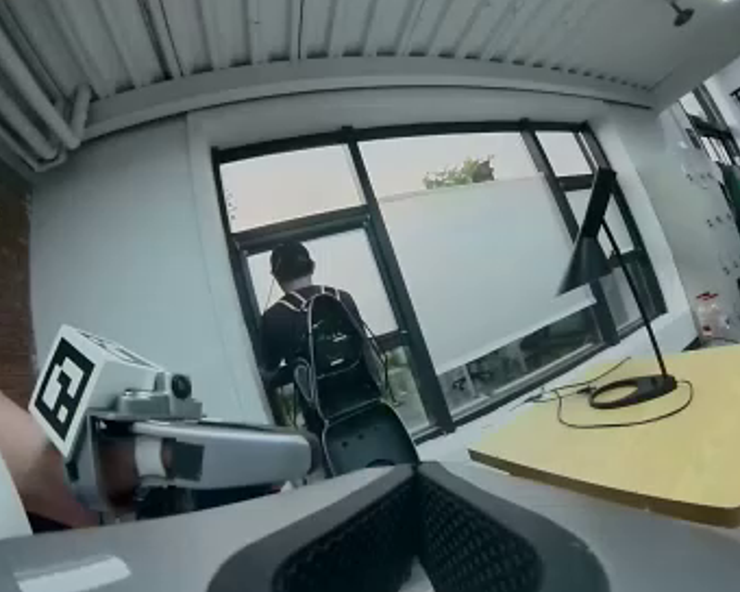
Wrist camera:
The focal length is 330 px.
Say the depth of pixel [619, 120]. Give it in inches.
104.1 in from the camera.
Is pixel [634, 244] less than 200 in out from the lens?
yep
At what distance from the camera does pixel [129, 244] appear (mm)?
About 1596 mm.
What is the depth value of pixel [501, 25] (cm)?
About 186.1 cm from the camera.
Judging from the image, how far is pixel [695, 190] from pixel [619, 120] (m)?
I get 1.157 m.
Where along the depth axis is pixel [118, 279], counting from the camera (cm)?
The camera is 154.6 cm from pixel [118, 279].
